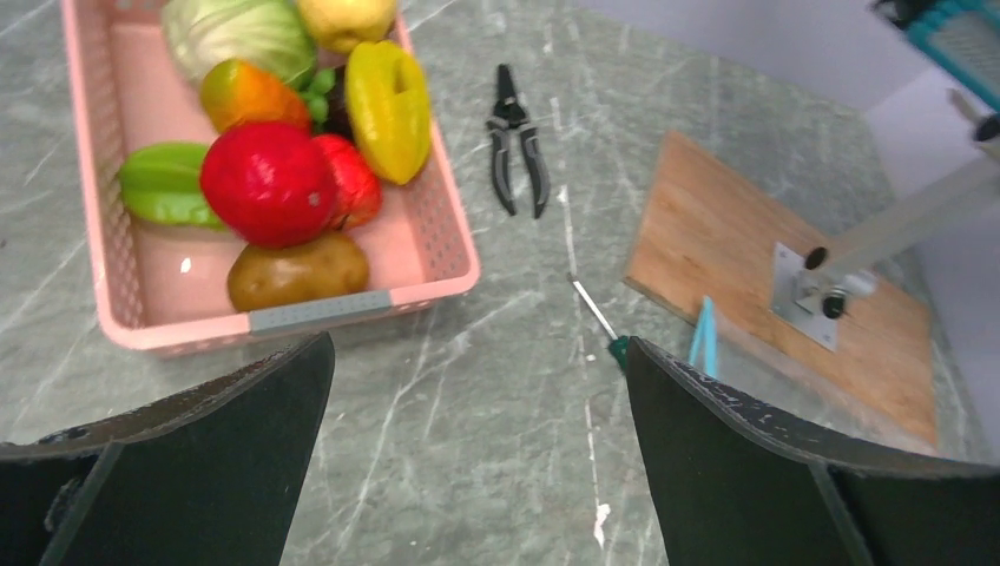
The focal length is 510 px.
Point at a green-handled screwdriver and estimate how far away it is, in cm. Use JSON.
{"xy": [616, 341], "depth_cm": 45.8}
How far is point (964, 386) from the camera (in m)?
0.671
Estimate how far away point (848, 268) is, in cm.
50.1
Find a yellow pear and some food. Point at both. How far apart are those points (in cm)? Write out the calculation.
Yellow pear: pixel (344, 22), depth ≈ 35.5 cm
Food: pixel (317, 270), depth ≈ 32.6 cm
Offset across the image ≈ 17.5 cm
Depth offset = 35.5 - 32.6 = 2.9 cm
Total distance = sqrt(offset across the image^2 + depth offset^2) = sqrt(17.5^2 + 2.9^2) = 17.7 cm
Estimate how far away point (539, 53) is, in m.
0.568
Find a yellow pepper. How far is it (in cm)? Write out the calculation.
Position in the image: (387, 97)
Opposite edges: (380, 42), (396, 183)
Span in the image = sqrt((396 - 380)^2 + (183 - 42)^2) = 142 px
Actual span ≈ 9.7 cm
Distance from the camera = focal length * actual span / span in the image = 510 * 9.7 / 142 = 34.8 cm
